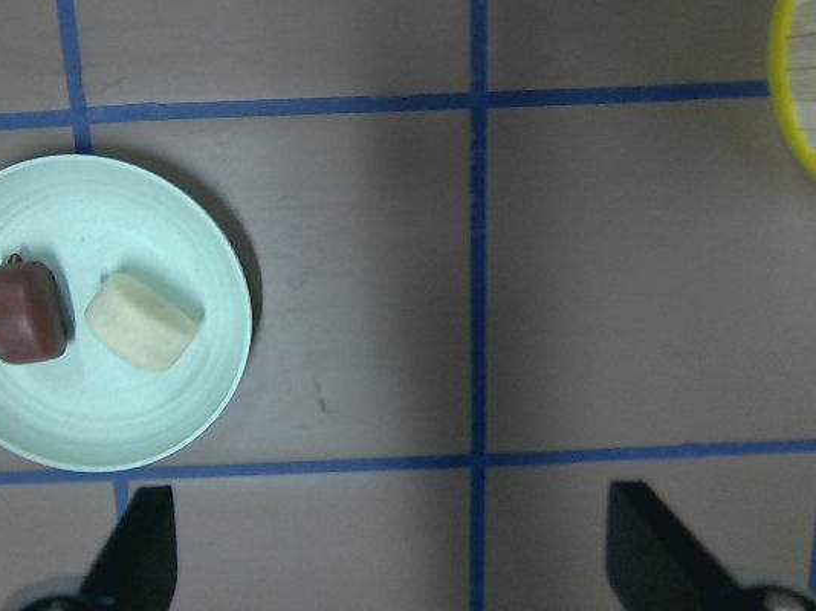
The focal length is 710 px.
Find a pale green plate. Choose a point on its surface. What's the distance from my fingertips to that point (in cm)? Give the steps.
Where the fingertips would meet: pixel (385, 500), depth: about 16.0 cm
Pale green plate: pixel (87, 214), depth: about 43.7 cm
Ahead = object depth - fingertip depth = 43.7 - 16.0 = 27.7 cm
Right of the fingertips: about -16.4 cm
Down from the fingertips: about -7.6 cm
Distance = sqrt(ahead^2 + right^2 + down^2) = sqrt(27.7^2 + (-16.4)^2 + (-7.6)^2) = 33.1 cm
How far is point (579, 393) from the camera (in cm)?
46.8
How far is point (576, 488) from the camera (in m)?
0.483
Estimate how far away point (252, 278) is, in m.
0.450
